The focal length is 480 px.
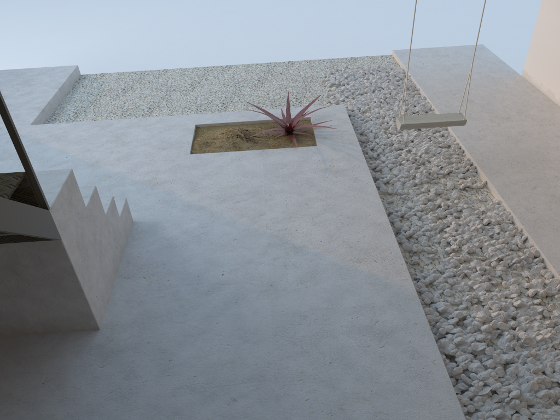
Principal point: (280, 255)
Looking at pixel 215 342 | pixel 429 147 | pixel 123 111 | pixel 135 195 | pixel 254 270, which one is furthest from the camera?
pixel 123 111

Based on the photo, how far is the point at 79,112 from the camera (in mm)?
4864

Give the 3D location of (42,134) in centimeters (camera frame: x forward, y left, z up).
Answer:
(424, 209, 106)

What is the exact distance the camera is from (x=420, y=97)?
15.5 feet

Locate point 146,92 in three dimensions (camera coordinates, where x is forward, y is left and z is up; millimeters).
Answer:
(5189, 1431, 1751)

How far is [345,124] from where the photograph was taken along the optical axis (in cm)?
411

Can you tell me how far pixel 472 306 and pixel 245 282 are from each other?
1.24m

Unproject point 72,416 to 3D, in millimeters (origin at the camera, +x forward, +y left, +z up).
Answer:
(2066, 888, -690)

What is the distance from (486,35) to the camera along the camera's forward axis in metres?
8.21

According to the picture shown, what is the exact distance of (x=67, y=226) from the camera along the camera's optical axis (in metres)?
2.14

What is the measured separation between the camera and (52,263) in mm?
2151

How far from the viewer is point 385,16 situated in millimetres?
9438

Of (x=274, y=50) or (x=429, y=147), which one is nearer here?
(x=429, y=147)

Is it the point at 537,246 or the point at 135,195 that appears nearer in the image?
the point at 537,246

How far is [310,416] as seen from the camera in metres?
2.01

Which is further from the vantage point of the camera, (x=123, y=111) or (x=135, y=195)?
(x=123, y=111)

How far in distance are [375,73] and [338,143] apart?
1.87 metres

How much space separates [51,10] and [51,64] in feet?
13.3

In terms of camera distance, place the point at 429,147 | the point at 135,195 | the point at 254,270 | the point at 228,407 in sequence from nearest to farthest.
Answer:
the point at 228,407, the point at 254,270, the point at 135,195, the point at 429,147

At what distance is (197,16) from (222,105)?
6.42 meters

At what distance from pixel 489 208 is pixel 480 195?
17cm

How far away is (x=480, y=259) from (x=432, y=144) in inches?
56.2

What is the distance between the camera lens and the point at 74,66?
221 inches
